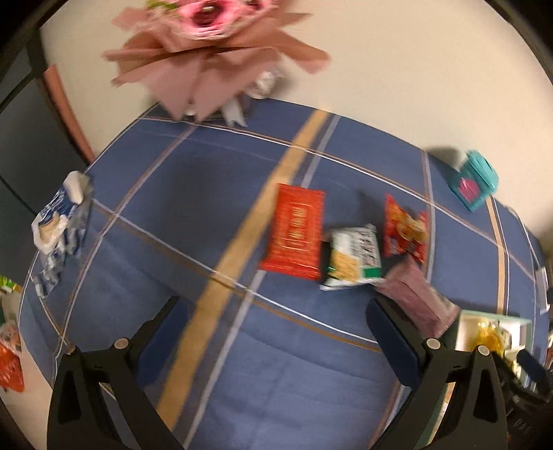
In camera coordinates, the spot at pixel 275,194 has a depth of 26.6 centimetres.
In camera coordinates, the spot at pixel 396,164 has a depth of 30.4 centimetres.
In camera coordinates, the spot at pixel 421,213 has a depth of 23.1 centimetres.
